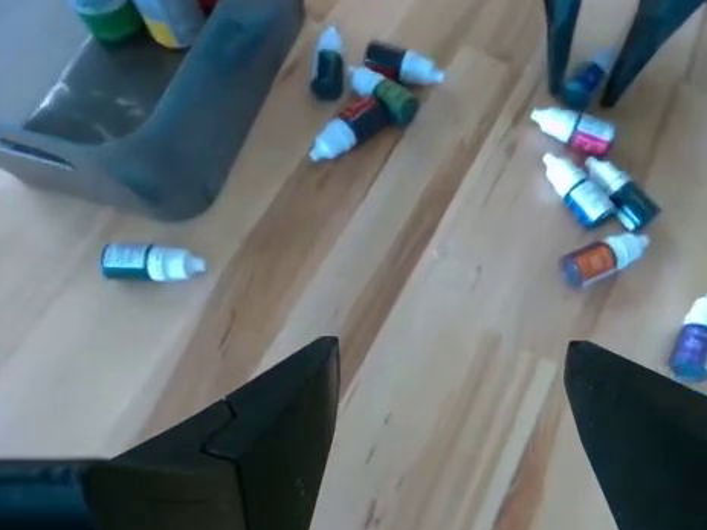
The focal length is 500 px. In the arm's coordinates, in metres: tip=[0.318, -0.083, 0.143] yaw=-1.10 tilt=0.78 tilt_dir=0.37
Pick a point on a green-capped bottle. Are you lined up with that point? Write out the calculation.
Green-capped bottle: at (116, 28)
Where the gripper would land if lowered vertically: (410, 439)
Offset right in the image ≈ -0.179 m
Offset up in the image ≈ 0.229 m
Image right, in the arm's axes = (cos(yaw), sin(yaw)) = (cos(-1.10), sin(-1.10)) = (0.454, -0.891)
Image up, in the arm's axes = (-sin(yaw), cos(yaw)) = (0.891, 0.454)
Move = offset right × image right + offset up × image up = -0.179 × (0.454, -0.891) + 0.229 × (0.891, 0.454) = (0.123, 0.263) m
New position = tip + move = (0.318, -0.083) + (0.123, 0.263) = (0.441, 0.180) m
Distance to move = √(0.123² + 0.263²) = 0.290 m
Lined up (within 0.02 m)? 0.290 ≥ 0.02, so no
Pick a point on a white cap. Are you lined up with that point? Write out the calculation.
White cap: at (555, 119)
Where the gripper would land if lowered vertically: (410, 439)
Offset right in the image ≈ 0.080 m
Offset up in the image ≈ 0.173 m
Image right, in the arm's axes = (cos(yaw), sin(yaw)) = (cos(-1.10), sin(-1.10)) = (0.454, -0.891)
Image up, in the arm's axes = (-sin(yaw), cos(yaw)) = (0.891, 0.454)
Move = offset right × image right + offset up × image up = 0.080 × (0.454, -0.891) + 0.173 × (0.891, 0.454) = (0.190, 0.007) m
New position = tip + move = (0.318, -0.083) + (0.190, 0.007) = (0.508, -0.076) m
Distance to move = √(0.190² + 0.007²) = 0.190 m
Lined up (within 0.02 m)? 0.190 ≥ 0.02, so no
